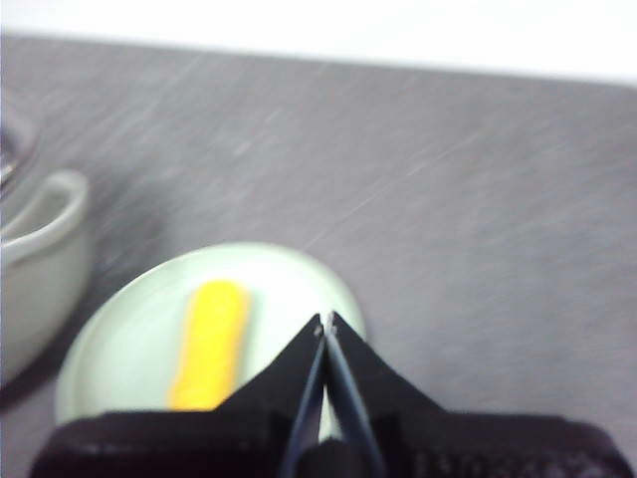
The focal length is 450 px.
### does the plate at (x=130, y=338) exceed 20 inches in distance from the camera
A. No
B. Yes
A

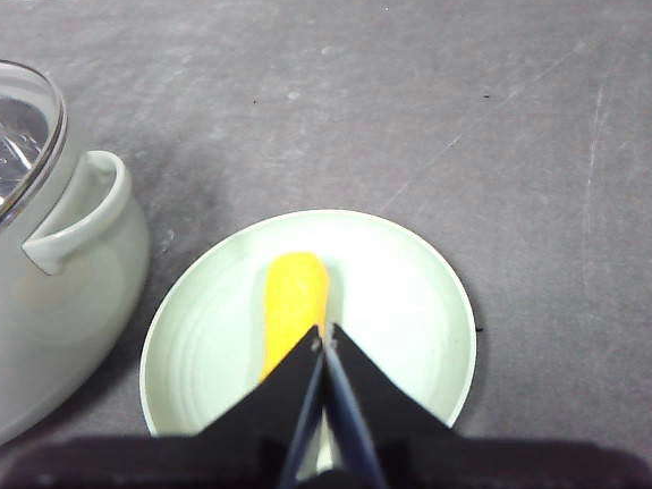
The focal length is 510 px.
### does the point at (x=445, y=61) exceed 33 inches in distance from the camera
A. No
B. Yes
A

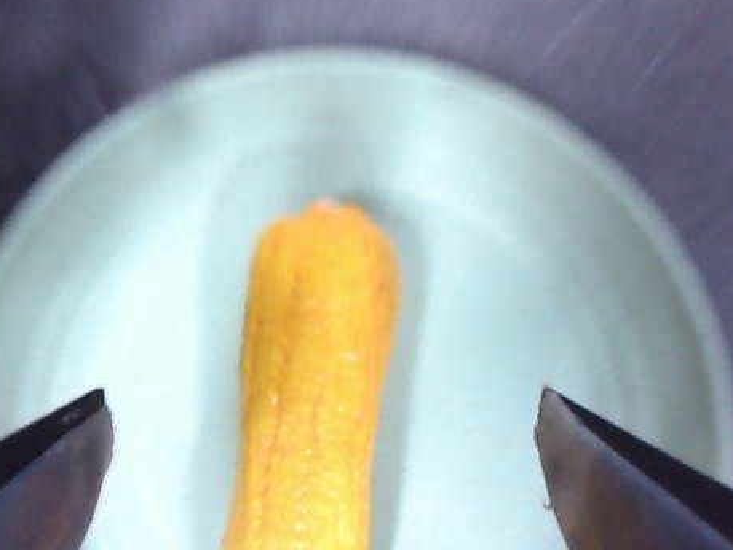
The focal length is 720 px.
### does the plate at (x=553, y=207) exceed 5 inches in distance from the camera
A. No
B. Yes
B

